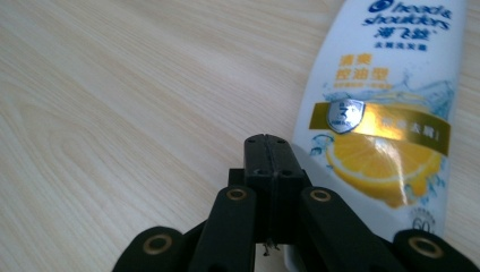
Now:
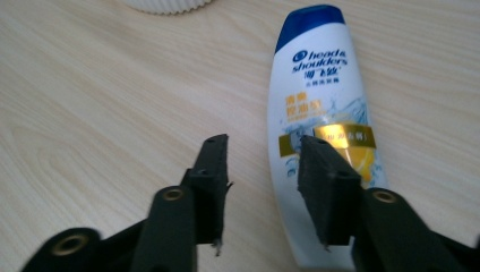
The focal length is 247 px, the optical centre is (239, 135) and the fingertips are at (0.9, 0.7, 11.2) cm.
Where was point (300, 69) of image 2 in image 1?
[376, 22]
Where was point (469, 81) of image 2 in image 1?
out of view
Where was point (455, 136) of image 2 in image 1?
out of view
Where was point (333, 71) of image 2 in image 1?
[422, 35]
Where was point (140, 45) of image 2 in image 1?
[164, 7]
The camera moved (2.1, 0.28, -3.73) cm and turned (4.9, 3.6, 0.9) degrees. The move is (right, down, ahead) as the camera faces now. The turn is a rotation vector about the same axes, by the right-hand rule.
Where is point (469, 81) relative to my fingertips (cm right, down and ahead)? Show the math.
Same point in image 1: out of view, so can't triangulate
Estimated depth ≈ 17.0 cm
Right of the camera ≈ 16.0 cm
Down from the camera ≈ -3.8 cm
From the fingertips = (right, down, depth) − fingertips = (16.0, -3.8, 17.0) − (0.9, 0.7, 11.2) = (15.1, -4.5, 5.8) cm
Between the fingers? no
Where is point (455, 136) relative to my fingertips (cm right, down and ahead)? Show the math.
Same point in image 1: out of view, so can't triangulate
Estimated depth ≈ 15.5 cm
Right of the camera ≈ 13.7 cm
Down from the camera ≈ 0.0 cm
From the fingertips = (right, down, depth) − fingertips = (13.7, 0.0, 15.5) − (0.9, 0.7, 11.2) = (12.8, -0.7, 4.3) cm
Between the fingers? no
